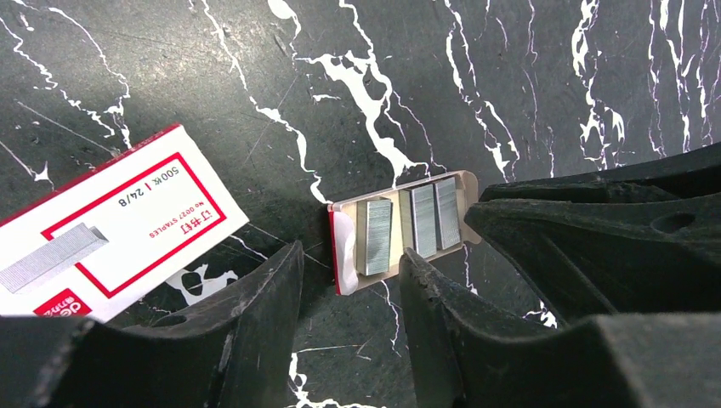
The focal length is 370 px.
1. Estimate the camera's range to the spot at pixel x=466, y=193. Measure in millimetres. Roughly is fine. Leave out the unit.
184
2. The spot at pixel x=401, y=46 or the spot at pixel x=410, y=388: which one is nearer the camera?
spot at pixel x=401, y=46
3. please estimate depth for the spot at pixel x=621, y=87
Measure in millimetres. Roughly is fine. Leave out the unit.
255
